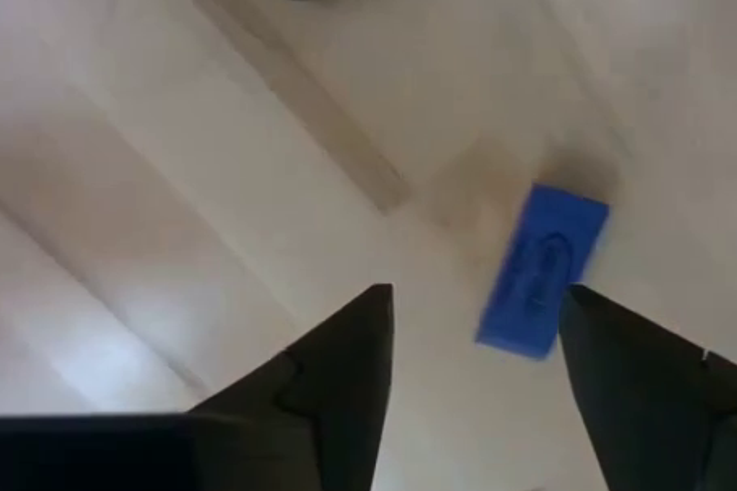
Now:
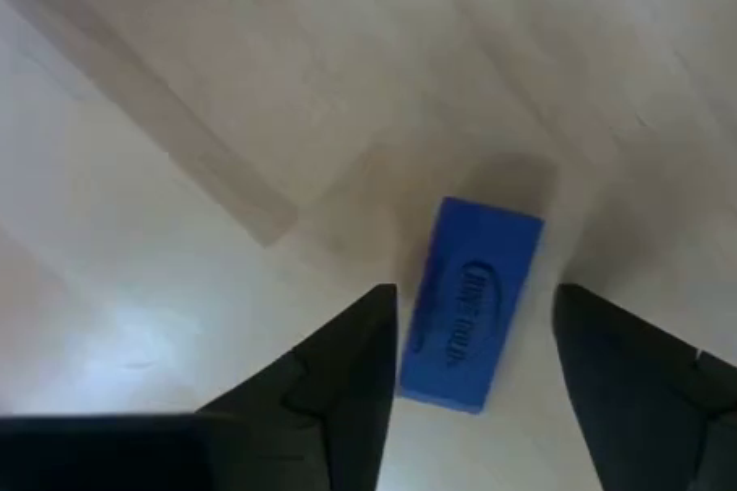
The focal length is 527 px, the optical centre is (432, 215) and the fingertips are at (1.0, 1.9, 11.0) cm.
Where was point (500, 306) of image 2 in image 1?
[570, 269]
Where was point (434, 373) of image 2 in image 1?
[518, 319]
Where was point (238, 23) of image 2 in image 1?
[387, 42]
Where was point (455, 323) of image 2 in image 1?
[534, 281]
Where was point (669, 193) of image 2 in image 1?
[707, 190]
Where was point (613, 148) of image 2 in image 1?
[666, 151]
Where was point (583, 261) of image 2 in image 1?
[637, 239]
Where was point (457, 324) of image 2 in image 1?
[536, 283]
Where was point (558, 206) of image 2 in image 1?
[621, 194]
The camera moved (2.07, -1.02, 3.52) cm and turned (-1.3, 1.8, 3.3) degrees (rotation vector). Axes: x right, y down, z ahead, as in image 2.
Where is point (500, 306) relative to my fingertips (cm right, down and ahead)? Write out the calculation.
In image 1: (570, 269)
Lens distortion: small
With the camera's turn undone = (570, 269) rotated by (1.3, -1.8, -3.3) degrees = (555, 249)
Parallax in y = 249 - 306 = -57 px
Pixels from centre = 249 - 215 = 34 px
Depth = (focal length × move down - pixels from centre × move ahead) / parallax = (527 × (-1.02) - 34 × 3.52) / (-57) = (-537.54 - 119.68) / (-57) = -657.22 / (-57) = 11.5 cm
Right of the camera = (x - centre x) × depth / focal length = (500 - 432) × 11.5 / 527 = 1.5 cm
Down from the camera = (y - centre y) × depth / focal length = (306 - 215) × 11.5 / 527 = 2.0 cm
Offset = (right, down, depth) - fingertips = (1.5, 2.0, 11.5) - (1.0, 1.9, 11.0) = (0.5, 0.1, 0.5) cm
Is that point where the fingertips would close? yes
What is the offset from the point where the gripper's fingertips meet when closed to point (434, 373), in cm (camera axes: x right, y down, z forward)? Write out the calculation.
In image 1: (518, 319)
Lens distortion: small
With the camera's turn undone = (518, 319) rotated by (1.3, -1.8, -3.3) degrees = (506, 302)
Parallax in x = 506 - 434 = 72 px
Pixels from centre = 506 - 432 = 74 px
Depth = (focal length × move right - pixels from centre × move ahead) / parallax = (527 × 2.07 - 74 × 3.52) / 72 = (1090.89 - 260.48) / 72 = 830.41 / 72 = 11.5 cm
Right of the camera = (x - centre x) × depth / focal length = (434 - 432) × 11.5 / 527 = 0.0 cm
Down from the camera = (y - centre y) × depth / focal length = (373 - 215) × 11.5 / 527 = 3.4 cm
Offset = (right, down, depth) - fingertips = (0.0, 3.4, 11.5) - (1.0, 1.9, 11.0) = (-1.0, 1.5, 0.5) cm
Is that point where the fingertips would close? maybe
